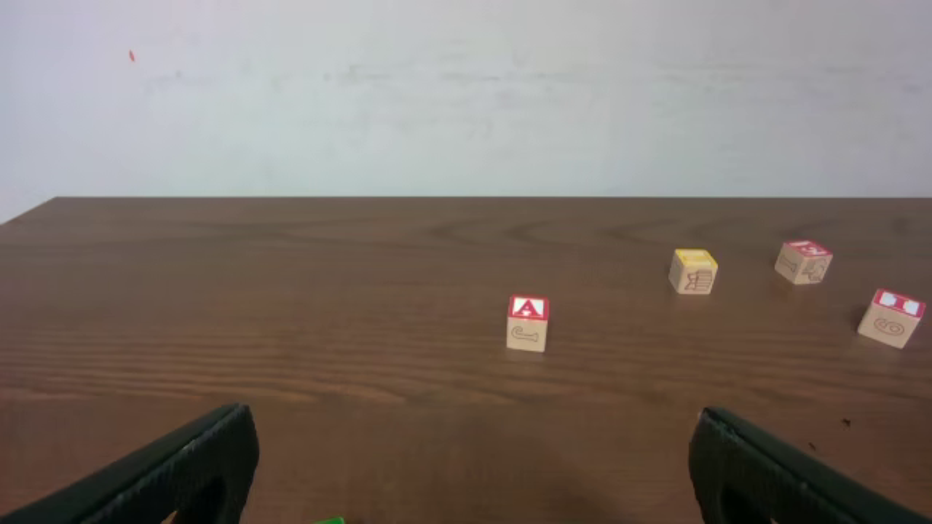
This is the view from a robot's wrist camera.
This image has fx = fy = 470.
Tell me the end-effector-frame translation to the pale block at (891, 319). Right 323 millimeters; down 123 millimeters; forward 232 millimeters.
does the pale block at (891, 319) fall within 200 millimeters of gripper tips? No.
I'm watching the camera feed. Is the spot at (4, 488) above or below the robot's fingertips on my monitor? Below.
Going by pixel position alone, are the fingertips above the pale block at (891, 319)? No.
